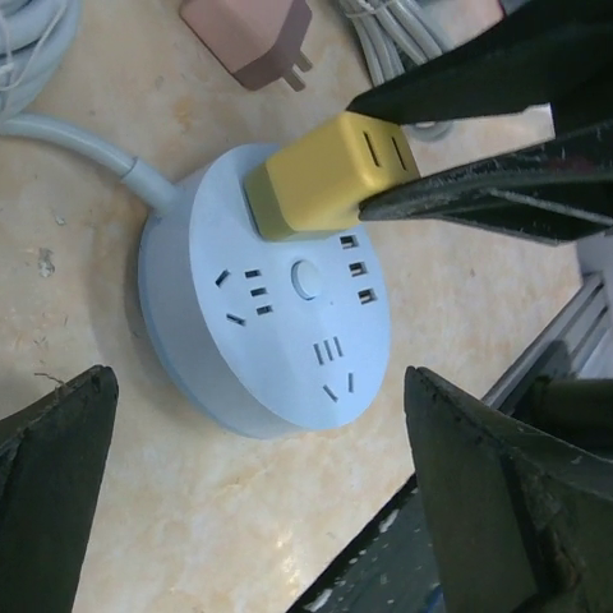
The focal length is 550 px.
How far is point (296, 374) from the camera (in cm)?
18.6
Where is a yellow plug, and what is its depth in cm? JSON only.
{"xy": [349, 160], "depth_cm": 16.2}
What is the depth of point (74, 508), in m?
0.116
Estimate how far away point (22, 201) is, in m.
0.166
